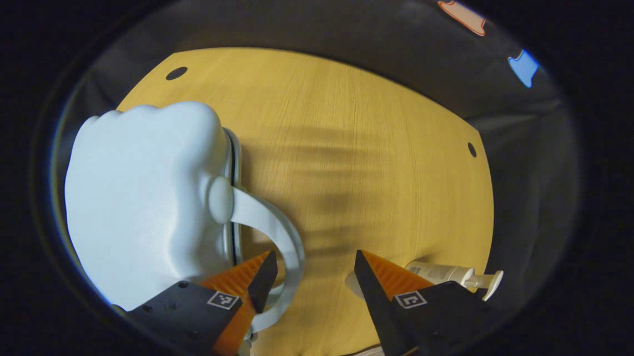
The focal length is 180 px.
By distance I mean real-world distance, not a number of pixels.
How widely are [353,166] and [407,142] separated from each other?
147 mm

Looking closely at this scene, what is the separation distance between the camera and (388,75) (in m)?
0.366

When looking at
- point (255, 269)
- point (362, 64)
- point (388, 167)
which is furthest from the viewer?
point (362, 64)

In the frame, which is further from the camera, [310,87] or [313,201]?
[310,87]

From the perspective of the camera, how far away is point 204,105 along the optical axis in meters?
0.094

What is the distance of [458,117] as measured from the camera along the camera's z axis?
0.445m

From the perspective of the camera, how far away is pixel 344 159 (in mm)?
267

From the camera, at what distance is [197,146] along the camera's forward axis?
0.284 ft

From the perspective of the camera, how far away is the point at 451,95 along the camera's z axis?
0.362 m

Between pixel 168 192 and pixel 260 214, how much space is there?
67 millimetres

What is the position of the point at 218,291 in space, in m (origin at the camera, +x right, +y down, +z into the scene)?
(-0.051, 0.067, 0.063)

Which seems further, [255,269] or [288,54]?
[288,54]

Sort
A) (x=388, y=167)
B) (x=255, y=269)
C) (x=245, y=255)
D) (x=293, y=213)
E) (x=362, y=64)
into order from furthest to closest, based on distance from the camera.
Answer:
(x=362, y=64), (x=388, y=167), (x=293, y=213), (x=245, y=255), (x=255, y=269)

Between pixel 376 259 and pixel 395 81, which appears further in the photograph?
pixel 395 81

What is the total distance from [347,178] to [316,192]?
52 mm

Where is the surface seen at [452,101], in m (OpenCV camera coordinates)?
(0.417, -0.272, 0.381)

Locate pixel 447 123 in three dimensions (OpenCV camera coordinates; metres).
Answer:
(0.389, -0.187, 0.402)

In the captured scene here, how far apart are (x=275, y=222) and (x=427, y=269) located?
9.18 inches

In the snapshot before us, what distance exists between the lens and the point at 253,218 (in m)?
0.116

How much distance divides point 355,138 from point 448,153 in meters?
0.274

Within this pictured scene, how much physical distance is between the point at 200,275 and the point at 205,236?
3.1 cm

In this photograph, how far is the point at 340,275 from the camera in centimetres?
21.0

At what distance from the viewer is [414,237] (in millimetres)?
255
